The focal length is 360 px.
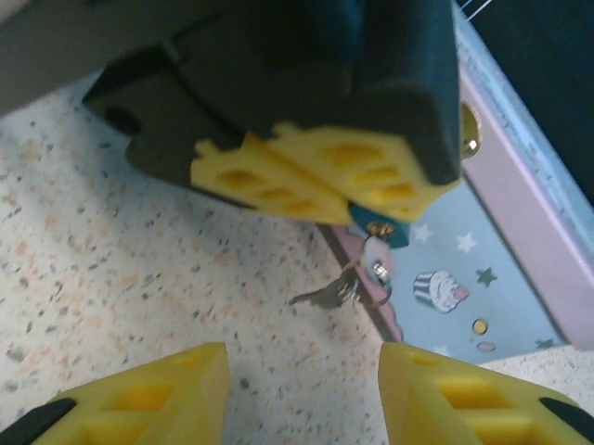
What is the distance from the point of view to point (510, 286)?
127 millimetres

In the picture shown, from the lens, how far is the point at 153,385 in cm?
7.2

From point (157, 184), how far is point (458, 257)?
11.9 cm

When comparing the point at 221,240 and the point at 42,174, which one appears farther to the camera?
the point at 221,240

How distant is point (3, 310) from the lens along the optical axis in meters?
0.103

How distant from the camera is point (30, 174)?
4.74 inches

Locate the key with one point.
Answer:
(325, 297)

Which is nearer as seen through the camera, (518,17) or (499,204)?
(499,204)

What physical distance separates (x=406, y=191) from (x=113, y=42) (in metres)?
0.060

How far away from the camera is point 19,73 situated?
0.148ft

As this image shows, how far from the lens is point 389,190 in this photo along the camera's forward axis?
0.259 ft

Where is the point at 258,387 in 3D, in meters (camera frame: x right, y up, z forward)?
(-0.015, -0.060, 0.134)

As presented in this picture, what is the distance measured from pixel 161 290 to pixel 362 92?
0.363 feet

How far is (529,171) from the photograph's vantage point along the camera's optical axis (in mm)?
114

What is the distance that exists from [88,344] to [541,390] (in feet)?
0.387

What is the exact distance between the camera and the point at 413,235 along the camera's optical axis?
14.0 centimetres

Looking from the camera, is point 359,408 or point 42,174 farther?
point 359,408

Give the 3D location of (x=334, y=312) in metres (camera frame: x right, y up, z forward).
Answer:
(0.017, -0.040, 0.168)
